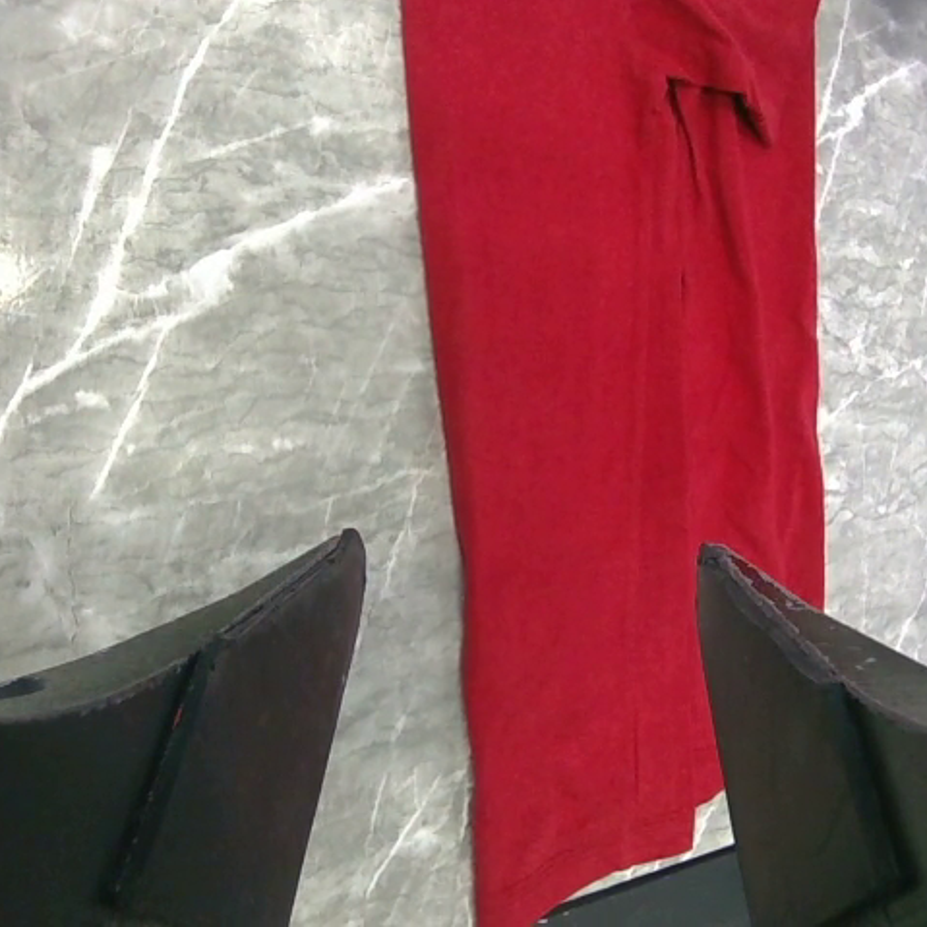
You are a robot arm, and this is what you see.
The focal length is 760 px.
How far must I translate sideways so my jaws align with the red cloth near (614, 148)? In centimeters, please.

2.7 centimeters right or so.

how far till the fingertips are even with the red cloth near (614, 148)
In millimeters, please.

About 241 millimeters.

